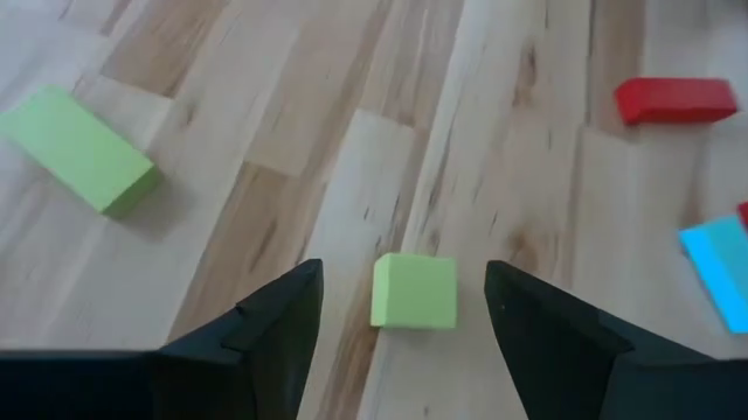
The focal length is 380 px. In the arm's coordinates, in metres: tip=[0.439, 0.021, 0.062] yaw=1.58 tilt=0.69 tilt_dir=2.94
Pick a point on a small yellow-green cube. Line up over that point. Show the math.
Small yellow-green cube: pixel (414, 291)
Going straight down, the gripper lands at: (381, 296)
Offset right in the picture ≈ 0.013 m
Offset up in the picture ≈ 0.003 m
Picture right, in the arm's axes = (cos(yaw), sin(yaw)) = (cos(1.58), sin(1.58)) = (-0.009, 1.000)
Picture up, in the arm's axes = (-sin(yaw), cos(yaw)) = (-1.000, -0.009)
Move = offset right · picture right + offset up · picture up = 0.013 · (-0.009, 1.000) + 0.003 · (-1.000, -0.009) = (-0.003, 0.013) m
Goal = tip + move = (0.439, 0.021) + (-0.003, 0.013) = (0.436, 0.034) m
Length of the move = √((-0.003)² + 0.013²) = 0.013 m
Already lined up (within 0.02 m)? 0.013 < 0.02, so yes
